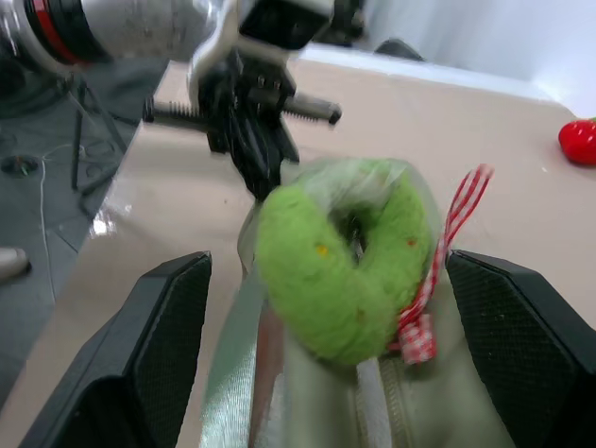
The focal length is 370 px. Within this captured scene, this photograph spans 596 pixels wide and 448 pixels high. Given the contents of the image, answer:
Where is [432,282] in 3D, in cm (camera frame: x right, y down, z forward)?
(3.6, 1.6, 10.1)

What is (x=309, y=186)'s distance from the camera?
9.5 centimetres

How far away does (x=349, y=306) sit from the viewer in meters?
0.084

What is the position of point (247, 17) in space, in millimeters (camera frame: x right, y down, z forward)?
(-27, -112, 201)

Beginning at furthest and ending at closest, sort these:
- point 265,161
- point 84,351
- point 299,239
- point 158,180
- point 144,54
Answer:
point 158,180
point 144,54
point 265,161
point 299,239
point 84,351

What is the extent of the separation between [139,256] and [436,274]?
0.843ft

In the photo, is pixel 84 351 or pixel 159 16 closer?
pixel 84 351

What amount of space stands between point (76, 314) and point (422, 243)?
24.6 cm

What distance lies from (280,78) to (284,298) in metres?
0.168

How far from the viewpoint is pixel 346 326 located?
0.084 m

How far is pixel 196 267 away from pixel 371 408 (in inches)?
2.12

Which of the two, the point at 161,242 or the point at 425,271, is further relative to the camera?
the point at 161,242

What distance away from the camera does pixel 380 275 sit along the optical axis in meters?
0.098

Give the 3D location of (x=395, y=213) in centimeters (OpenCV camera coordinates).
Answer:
(2.7, -0.3, 10.6)

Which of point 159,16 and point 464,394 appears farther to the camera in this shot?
point 159,16

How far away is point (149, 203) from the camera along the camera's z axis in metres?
0.344

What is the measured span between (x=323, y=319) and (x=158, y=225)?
0.906ft

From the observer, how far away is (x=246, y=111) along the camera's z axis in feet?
0.691

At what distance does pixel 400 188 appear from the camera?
10.7 centimetres

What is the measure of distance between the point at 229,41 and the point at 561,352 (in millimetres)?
213

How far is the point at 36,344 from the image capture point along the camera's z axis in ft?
0.767

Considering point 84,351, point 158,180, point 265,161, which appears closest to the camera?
point 84,351

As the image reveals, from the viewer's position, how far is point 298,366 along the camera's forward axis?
8.8 centimetres
